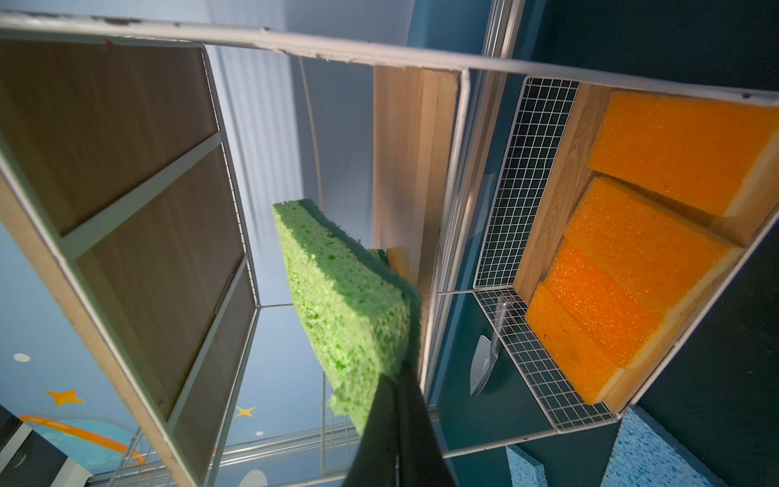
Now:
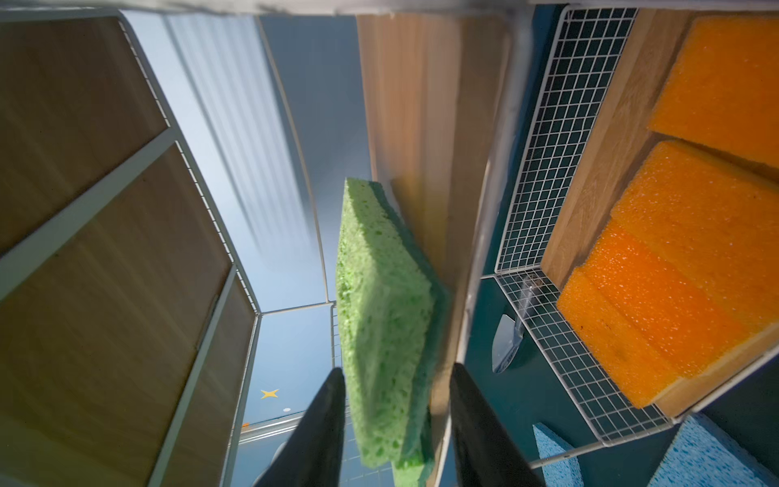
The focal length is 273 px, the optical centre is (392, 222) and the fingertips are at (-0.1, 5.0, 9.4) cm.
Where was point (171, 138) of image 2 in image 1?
[219, 139]
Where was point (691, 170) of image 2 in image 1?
[615, 197]
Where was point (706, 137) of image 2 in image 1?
[623, 174]
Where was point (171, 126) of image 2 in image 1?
[220, 130]
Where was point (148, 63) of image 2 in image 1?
[213, 82]
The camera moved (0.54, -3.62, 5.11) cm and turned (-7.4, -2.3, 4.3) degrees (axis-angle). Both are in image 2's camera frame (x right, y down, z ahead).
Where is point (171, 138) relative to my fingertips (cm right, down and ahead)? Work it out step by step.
Match in image 1: (219, 139)
Lens distortion: small
Corrected for the turn = (219, 139) rotated by (7.4, 2.3, -4.3) degrees = (219, 115)
Disparity in x = 219 - 171 = 48 px
Pixels from centre = 219 - 392 = -173 px
Depth = (focal length * move right - pixels from centre * move ahead) / disparity = (273 * 0.54 - (-173) * 5.11) / 48 = (147.42 - (-884.03)) / 48 = 1031.45 / 48 = 21.5 cm
Right of the camera ~ -17.5 cm
Down from the camera ~ -6.2 cm
From the fingertips = (right, down, depth) - fingertips = (-17.5, -6.2, 21.5) - (-0.1, 5.0, 9.4) = (-17.4, -11.2, 12.1) cm
Between the fingers? no
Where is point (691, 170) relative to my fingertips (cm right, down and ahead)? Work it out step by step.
Match in image 1: (615, 197)
Lens distortion: small
Corrected for the turn = (615, 197) rotated by (7.4, 2.3, -4.3) degrees = (636, 141)
Disparity in x = 636 - 691 = -55 px
Pixels from centre = 636 - 392 = 244 px
Depth = (focal length * move right - pixels from centre * move ahead) / disparity = (273 * 0.54 - 244 * 5.11) / (-55) = (147.42 - 1246.84) / (-55) = -1099.42 / (-55) = 20.0 cm
Right of the camera ~ 22.0 cm
Down from the camera ~ -3.5 cm
From the fingertips = (right, down, depth) - fingertips = (22.0, -3.5, 20.0) - (-0.1, 5.0, 9.4) = (22.1, -8.5, 10.6) cm
Between the fingers? no
